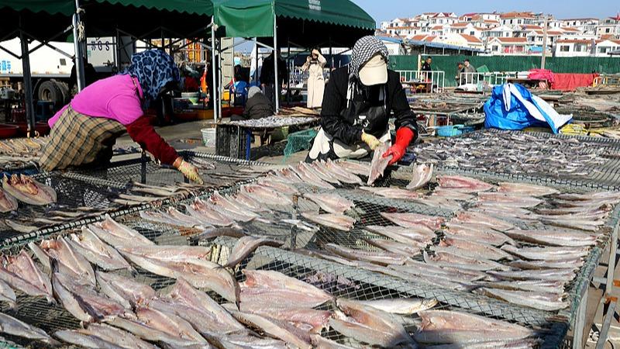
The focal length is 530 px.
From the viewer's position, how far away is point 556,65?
1554 inches

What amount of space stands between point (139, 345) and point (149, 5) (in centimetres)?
1180

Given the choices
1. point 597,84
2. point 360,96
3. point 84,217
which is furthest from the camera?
point 597,84

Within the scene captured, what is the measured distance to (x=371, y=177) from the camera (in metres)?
4.46

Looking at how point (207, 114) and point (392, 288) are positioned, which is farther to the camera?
point (207, 114)

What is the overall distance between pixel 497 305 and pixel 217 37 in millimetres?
14997

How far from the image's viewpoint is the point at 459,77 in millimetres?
29359

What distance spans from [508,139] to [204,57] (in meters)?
29.8

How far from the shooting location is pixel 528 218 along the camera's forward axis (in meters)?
3.55

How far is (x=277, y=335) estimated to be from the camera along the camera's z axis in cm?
212

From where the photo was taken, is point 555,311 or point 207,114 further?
point 207,114

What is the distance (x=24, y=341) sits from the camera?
6.67 ft

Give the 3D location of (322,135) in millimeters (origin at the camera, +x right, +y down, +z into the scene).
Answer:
(124, -404, 5484)

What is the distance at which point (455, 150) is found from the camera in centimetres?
644

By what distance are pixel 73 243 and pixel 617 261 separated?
5949 millimetres

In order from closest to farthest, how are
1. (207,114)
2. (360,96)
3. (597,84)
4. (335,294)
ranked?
(335,294), (360,96), (207,114), (597,84)

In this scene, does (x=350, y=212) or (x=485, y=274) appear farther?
(x=350, y=212)

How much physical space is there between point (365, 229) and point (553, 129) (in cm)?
650

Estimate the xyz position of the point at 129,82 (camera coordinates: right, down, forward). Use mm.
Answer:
(-1493, -761, 4398)

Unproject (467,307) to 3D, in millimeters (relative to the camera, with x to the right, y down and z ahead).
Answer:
(683, 576, 2301)

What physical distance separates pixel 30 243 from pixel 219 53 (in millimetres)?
13840

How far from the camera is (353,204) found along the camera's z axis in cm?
389

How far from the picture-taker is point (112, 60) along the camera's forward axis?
21750 mm
